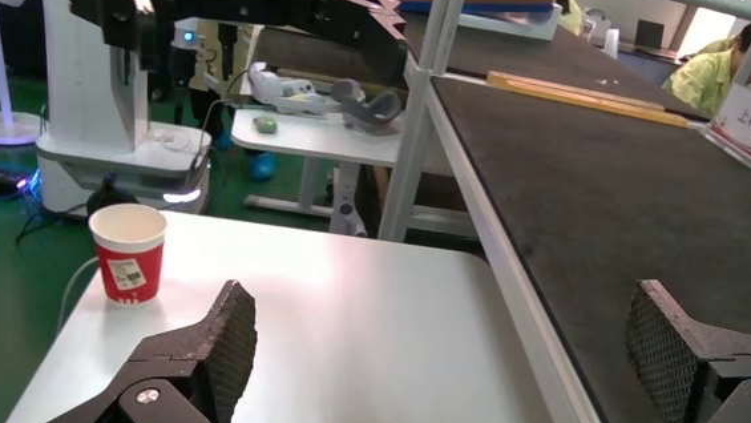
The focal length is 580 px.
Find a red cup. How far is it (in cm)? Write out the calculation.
Location: (125, 224)
Edge pixels: (127, 204), (127, 303)
Size in the image = 303 - 204 = 99 px
Physical size ≈ 11.9 cm
Depth = focal length * physical size / size in the image = 580 * 11.9 / 99 = 69.7 cm
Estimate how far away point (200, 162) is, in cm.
220.3
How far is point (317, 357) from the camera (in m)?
0.689
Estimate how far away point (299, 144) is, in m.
1.363
